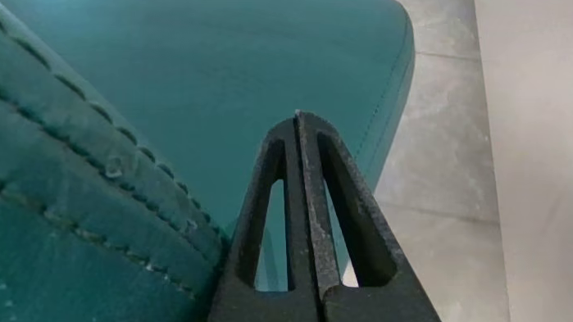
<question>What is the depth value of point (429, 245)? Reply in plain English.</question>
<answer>Along the camera's viewing axis, point (429, 245) is 39.9 inches out.</answer>
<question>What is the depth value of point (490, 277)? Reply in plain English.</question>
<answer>Along the camera's viewing axis, point (490, 277) is 38.0 inches out.</answer>
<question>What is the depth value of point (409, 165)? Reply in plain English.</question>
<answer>Along the camera's viewing axis, point (409, 165) is 46.2 inches out.</answer>
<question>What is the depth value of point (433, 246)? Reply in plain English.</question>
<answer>Along the camera's viewing axis, point (433, 246) is 39.8 inches out.</answer>
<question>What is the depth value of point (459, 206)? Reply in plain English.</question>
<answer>Along the camera's viewing axis, point (459, 206) is 43.3 inches out.</answer>
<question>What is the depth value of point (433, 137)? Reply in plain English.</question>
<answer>Along the camera's viewing axis, point (433, 137) is 48.2 inches out.</answer>
